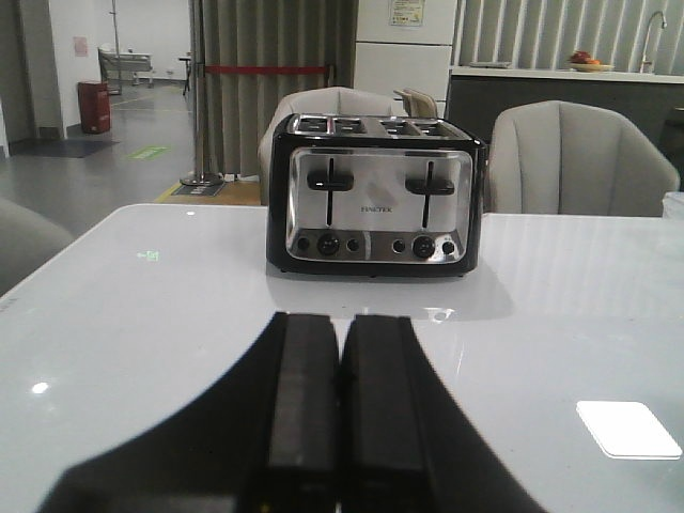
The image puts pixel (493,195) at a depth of 1300 mm.
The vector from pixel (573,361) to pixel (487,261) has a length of 253 mm.
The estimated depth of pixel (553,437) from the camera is 394 mm.
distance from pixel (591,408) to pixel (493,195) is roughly 921 mm
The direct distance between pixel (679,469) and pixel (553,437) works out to 84 mm.
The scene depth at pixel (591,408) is 427 mm.
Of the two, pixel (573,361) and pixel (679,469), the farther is pixel (573,361).
